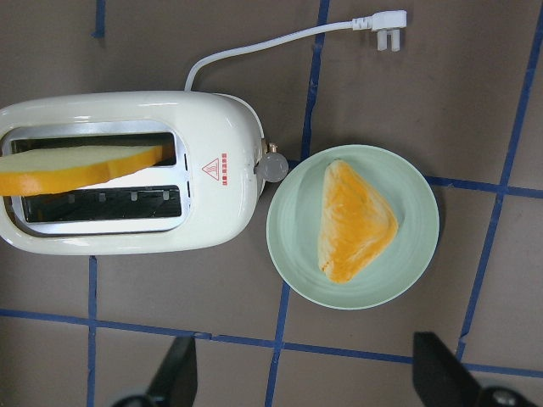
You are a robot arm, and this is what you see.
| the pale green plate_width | 19.8cm |
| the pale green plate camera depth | 46.8cm |
